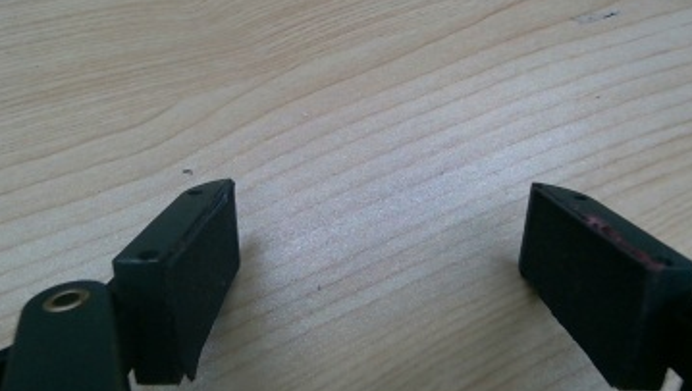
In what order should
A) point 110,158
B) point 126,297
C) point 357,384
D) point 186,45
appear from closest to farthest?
point 126,297
point 357,384
point 110,158
point 186,45

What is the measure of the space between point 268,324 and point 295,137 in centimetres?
5.4

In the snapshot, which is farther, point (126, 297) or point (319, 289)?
point (319, 289)

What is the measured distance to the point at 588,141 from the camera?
0.127m

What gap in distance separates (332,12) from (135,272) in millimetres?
120

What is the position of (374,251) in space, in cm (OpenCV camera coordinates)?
(0.8, 1.5, 11.0)

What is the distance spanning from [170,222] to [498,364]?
79mm

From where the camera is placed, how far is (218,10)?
14.9 cm

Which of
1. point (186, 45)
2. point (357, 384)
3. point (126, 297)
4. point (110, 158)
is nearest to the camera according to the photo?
point (126, 297)

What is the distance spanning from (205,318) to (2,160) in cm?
9.2

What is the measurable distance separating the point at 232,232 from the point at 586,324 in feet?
0.228

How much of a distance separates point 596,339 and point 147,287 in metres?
0.073

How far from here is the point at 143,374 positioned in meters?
0.067

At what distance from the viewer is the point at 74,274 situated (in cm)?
10.6

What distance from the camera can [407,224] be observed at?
0.374 ft

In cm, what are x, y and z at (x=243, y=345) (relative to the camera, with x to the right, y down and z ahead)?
(-2.4, 3.6, 10.0)

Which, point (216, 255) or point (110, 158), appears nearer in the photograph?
point (216, 255)

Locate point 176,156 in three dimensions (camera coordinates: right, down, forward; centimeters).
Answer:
(-5.0, -1.1, 12.1)

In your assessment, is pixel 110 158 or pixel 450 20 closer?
pixel 110 158

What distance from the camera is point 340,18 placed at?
0.148 meters

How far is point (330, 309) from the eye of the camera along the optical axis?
0.340 feet

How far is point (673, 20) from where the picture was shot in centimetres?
15.1

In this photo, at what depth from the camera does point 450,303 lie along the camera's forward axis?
0.105 metres
